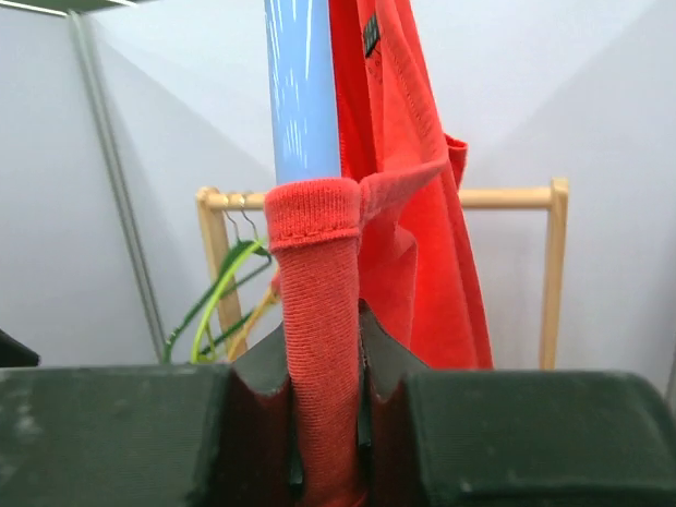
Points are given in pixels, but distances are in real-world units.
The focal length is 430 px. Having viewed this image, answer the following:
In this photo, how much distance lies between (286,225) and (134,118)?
1099 millimetres

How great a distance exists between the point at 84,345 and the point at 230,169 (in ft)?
1.776

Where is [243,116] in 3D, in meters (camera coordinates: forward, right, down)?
(0.904, -0.199, -0.291)

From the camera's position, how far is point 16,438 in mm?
31

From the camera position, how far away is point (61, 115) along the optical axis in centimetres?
93.1

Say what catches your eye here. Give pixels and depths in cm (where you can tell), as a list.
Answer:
- blue hanger bar (303, 92)
- red strap (320, 310): 7.5 cm

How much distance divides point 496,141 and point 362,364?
727 millimetres

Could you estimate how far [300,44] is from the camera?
0.077 metres

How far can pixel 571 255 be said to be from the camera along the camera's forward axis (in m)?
0.743

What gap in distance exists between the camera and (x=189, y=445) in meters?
0.033

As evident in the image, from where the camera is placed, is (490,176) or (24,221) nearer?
(490,176)

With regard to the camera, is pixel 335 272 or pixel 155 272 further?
pixel 155 272

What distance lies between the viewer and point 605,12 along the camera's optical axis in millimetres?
619

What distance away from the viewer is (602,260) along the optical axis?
2.384 feet

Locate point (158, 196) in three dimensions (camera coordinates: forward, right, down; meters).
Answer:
(1.058, -0.444, -0.140)

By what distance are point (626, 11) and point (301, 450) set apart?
0.783 metres

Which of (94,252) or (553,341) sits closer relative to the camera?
(553,341)

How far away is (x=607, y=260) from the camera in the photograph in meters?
0.724
